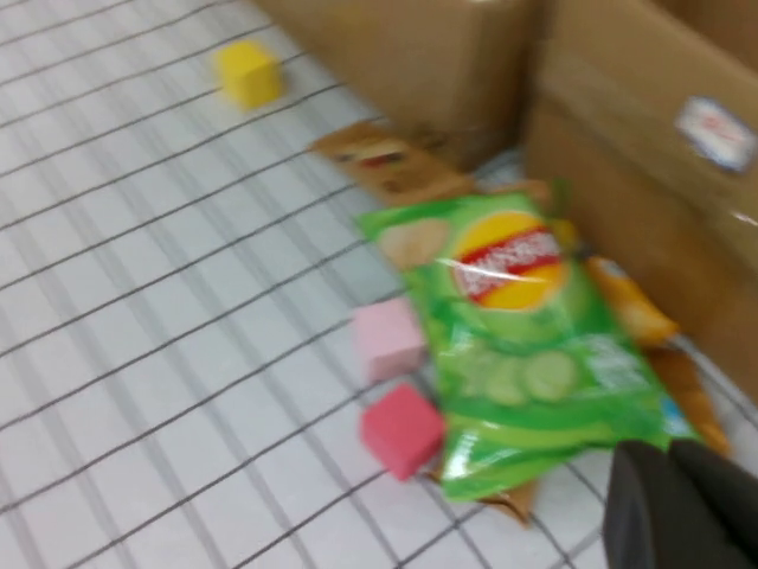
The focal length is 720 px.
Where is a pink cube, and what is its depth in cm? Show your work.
Position in the image: (387, 338)
Edges: (377, 302), (400, 375)
Size in pixels = √((400 - 377)² + (375 - 302)²) = 77 px
Actual size ≈ 4.7 cm
Depth = focal length · actual size / size in pixels = 720 · 4.7 / 77 = 43.9 cm
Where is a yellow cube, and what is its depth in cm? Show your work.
Position in the image: (250, 74)
Edges: (220, 86), (280, 61)
Size in pixels = √((280 - 220)² + (86 - 61)²) = 65 px
Actual size ≈ 5.0 cm
Depth = focal length · actual size / size in pixels = 720 · 5.0 / 65 = 55.4 cm
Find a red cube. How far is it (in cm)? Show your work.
Position in the image: (403, 430)
Edges: (375, 402), (431, 458)
Size in pixels = √((431 - 375)² + (458 - 402)²) = 79 px
Actual size ≈ 4.5 cm
Depth = focal length · actual size / size in pixels = 720 · 4.5 / 79 = 41.0 cm
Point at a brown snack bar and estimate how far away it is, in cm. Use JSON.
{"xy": [385, 155], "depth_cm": 52.1}
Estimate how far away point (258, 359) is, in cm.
45.6
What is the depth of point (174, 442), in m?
0.425
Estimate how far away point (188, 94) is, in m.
0.571
